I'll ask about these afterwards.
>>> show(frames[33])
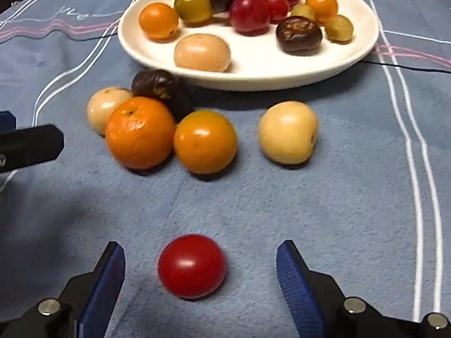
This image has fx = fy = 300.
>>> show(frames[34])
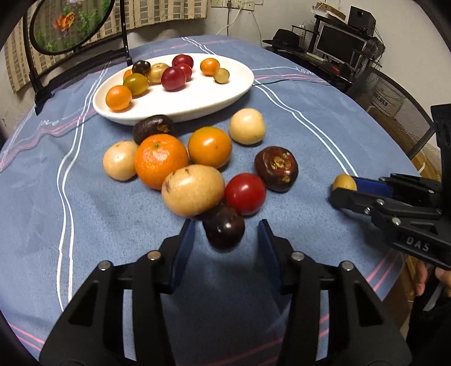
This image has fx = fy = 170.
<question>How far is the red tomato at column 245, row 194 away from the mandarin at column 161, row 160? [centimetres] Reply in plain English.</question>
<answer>The actual distance between the red tomato at column 245, row 194 and the mandarin at column 161, row 160 is close to 6.5 cm.</answer>
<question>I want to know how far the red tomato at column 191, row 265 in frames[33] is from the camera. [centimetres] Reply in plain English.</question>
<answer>Relative to the camera, the red tomato at column 191, row 265 in frames[33] sits at a depth of 13.0 cm.</answer>
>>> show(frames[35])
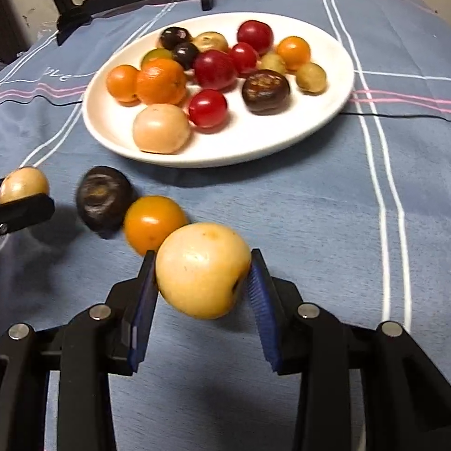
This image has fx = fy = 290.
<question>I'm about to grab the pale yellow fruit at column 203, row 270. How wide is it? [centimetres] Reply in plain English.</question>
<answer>A grasp on the pale yellow fruit at column 203, row 270 requires a jaw opening of about 3.6 cm.</answer>
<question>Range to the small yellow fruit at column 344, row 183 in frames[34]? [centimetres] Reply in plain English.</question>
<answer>Looking through the camera, the small yellow fruit at column 344, row 183 in frames[34] is about 13.1 cm away.</answer>
